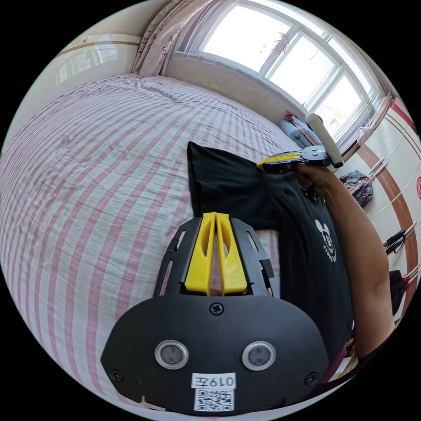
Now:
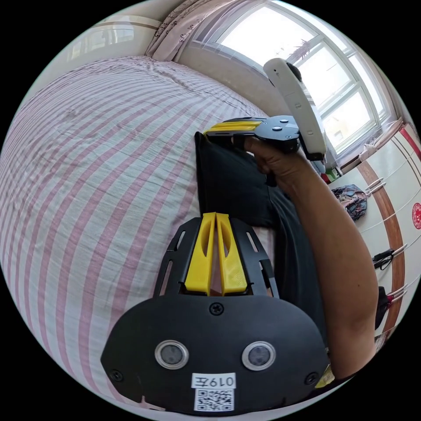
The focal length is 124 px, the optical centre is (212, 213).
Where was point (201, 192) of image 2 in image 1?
[195, 200]
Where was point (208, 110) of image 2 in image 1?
[198, 119]
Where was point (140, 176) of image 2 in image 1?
[132, 193]
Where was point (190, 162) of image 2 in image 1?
[181, 174]
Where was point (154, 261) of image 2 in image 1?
[150, 273]
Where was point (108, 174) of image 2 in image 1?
[104, 194]
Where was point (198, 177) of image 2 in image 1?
[191, 187]
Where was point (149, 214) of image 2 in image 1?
[143, 228]
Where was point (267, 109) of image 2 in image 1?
[259, 109]
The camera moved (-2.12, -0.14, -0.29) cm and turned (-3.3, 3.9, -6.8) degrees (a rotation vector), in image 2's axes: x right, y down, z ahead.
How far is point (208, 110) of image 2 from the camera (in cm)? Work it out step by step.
Same point in image 1: (198, 119)
Lens distortion: too large to triangulate
Depth ≈ 34.9 cm
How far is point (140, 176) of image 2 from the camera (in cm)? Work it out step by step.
Same point in image 1: (132, 193)
Lens distortion: too large to triangulate
Depth ≈ 14.9 cm
